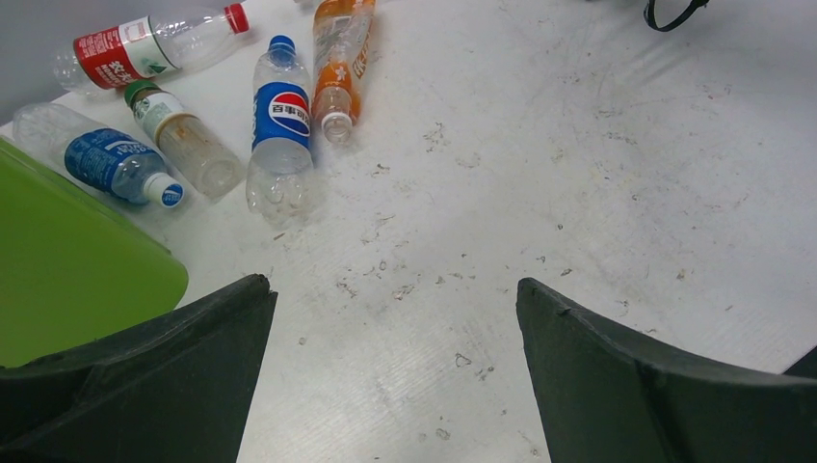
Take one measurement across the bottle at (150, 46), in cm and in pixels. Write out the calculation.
Physical span ≈ 22.8 cm
Endpoints: (54, 74), (245, 19)
Apparent span = √((245 − 54)² + (74 − 19)²) = 199 px
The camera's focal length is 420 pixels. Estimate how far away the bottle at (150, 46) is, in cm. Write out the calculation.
Distance from the camera = focal length × physical span / apparent span = 420 × 22.8 / 199 = 48.1 cm
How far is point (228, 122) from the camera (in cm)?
48.5
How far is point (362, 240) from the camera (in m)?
0.41
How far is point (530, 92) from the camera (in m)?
0.45
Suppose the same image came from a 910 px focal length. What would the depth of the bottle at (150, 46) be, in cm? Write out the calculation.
Distance from the camera = focal length × physical span / apparent span = 910 × 22.8 / 199 = 104.3 cm
